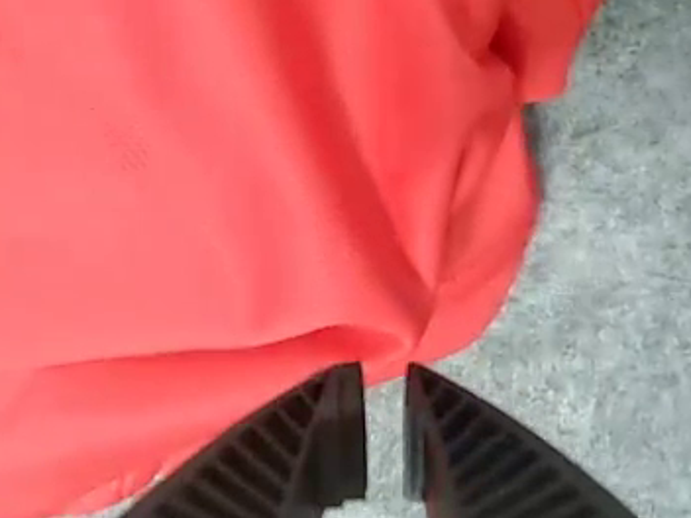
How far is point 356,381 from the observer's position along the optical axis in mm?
128

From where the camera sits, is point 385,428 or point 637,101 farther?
point 385,428

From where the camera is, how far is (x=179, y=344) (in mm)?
182

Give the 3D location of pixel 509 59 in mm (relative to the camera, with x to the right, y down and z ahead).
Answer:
(36, -44, 194)

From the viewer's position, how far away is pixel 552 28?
19.3cm

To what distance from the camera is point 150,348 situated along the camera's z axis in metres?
0.18

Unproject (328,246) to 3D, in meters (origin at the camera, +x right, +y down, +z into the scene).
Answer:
(-0.003, -0.002, 0.167)

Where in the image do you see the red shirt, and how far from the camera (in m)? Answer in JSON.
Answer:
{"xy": [124, 99], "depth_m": 0.167}

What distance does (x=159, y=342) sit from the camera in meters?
0.18

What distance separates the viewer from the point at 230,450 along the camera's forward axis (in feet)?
0.36

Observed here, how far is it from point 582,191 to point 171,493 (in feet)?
0.49

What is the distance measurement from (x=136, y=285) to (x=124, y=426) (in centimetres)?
3.5

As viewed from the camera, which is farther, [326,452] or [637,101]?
[637,101]

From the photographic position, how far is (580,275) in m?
0.23

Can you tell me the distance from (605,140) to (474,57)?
0.225ft

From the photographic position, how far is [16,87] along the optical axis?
6.64 inches

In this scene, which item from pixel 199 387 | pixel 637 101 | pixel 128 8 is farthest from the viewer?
pixel 637 101
